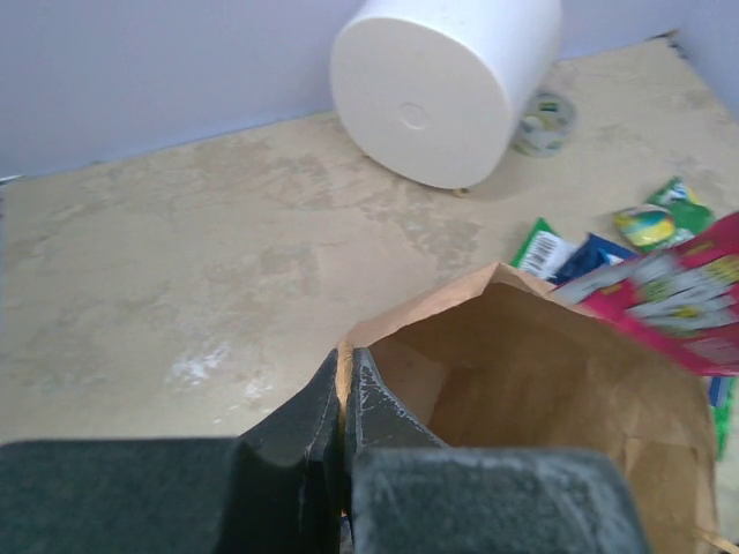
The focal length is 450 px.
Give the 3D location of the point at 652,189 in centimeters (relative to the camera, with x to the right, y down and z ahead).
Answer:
(40.5, -13.3, 64.8)

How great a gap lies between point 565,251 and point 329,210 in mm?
315

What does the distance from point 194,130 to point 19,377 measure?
1.299 ft

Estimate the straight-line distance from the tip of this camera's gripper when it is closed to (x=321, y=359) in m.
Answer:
0.393

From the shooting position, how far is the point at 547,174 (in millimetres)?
655

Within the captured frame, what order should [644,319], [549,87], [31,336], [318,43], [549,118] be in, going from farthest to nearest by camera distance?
1. [549,87]
2. [549,118]
3. [318,43]
4. [31,336]
5. [644,319]

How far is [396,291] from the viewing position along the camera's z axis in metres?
0.571

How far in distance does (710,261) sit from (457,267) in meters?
0.458

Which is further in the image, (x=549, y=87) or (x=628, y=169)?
(x=549, y=87)

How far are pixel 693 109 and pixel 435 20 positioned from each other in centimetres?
55.1

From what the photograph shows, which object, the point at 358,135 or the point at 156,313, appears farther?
the point at 358,135

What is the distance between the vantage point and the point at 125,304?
1.823 ft

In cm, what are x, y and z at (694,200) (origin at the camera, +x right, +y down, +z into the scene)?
(43.6, -11.0, 60.6)

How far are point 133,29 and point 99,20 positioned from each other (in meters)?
0.033

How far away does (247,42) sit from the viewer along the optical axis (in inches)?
22.74

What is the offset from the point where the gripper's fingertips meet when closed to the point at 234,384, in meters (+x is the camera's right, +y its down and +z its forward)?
(-0.154, 0.095, 0.368)

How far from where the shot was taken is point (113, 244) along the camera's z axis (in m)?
0.592

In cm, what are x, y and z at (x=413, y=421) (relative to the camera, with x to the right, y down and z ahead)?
(0.7, 2.6, 8.2)

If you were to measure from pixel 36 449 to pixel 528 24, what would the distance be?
21.36 inches

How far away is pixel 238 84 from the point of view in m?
0.628

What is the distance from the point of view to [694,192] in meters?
0.649

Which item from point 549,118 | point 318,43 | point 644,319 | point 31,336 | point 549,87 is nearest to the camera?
point 644,319

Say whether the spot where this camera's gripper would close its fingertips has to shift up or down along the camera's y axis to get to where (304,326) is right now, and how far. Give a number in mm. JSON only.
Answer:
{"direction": "down", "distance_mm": 30}

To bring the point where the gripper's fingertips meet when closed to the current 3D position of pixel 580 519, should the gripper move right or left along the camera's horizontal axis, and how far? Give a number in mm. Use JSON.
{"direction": "right", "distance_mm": 22}

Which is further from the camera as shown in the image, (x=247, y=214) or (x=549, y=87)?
(x=549, y=87)

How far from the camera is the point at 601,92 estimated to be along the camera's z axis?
0.732 m

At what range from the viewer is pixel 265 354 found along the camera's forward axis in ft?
1.745
